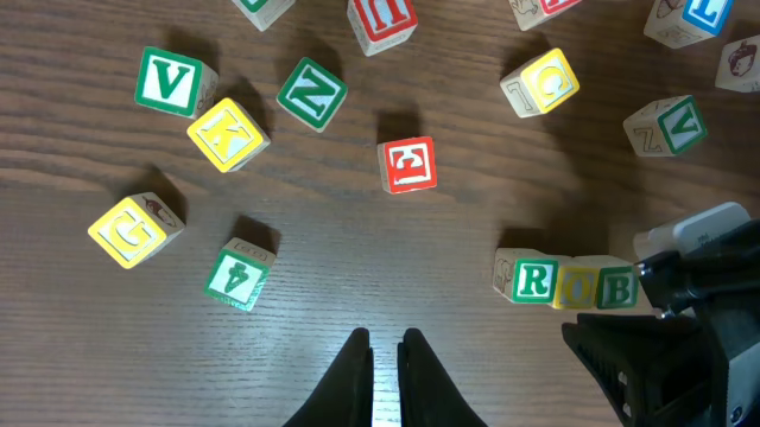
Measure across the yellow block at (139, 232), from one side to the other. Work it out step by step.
Real size ~ 3.3 cm
Opposite edges: (115, 205), (157, 252)
Size in the image = sqrt((157 - 115)**2 + (252 - 205)**2) = 63 px
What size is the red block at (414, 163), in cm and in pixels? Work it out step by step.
Real size ~ 3.2 cm
Opposite edges: (381, 169), (434, 161)
Size in the image = sqrt((434 - 381)**2 + (169 - 161)**2) = 54 px
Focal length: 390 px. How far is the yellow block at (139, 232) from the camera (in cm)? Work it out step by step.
Depth = focal length * real size / size in the image = 390 * 3.3 / 63 = 20.4 cm
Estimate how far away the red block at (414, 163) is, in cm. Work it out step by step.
Depth = focal length * real size / size in the image = 390 * 3.2 / 54 = 23.1 cm
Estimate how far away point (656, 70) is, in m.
0.274
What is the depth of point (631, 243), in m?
0.290
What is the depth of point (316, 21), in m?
0.237
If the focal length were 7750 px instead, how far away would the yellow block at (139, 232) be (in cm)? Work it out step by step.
Depth = focal length * real size / size in the image = 7750 * 3.3 / 63 = 406.0 cm
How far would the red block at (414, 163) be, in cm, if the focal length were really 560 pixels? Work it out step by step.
Depth = focal length * real size / size in the image = 560 * 3.2 / 54 = 33.2 cm
